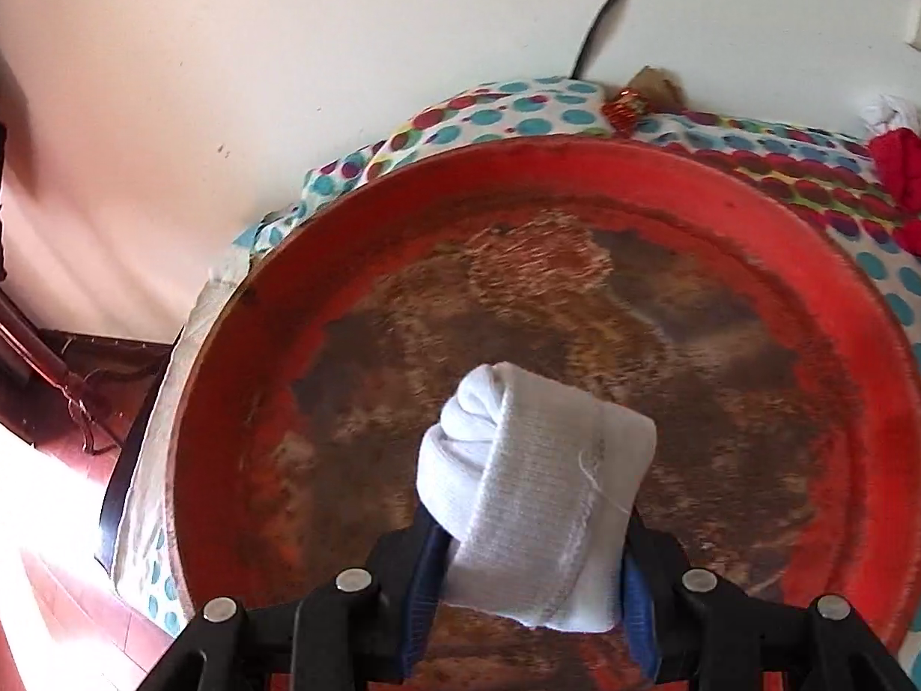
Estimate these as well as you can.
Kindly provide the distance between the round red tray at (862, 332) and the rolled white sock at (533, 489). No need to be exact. 7 inches.
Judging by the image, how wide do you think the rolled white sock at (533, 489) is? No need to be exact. 2 inches.
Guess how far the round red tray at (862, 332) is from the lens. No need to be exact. 7 inches.
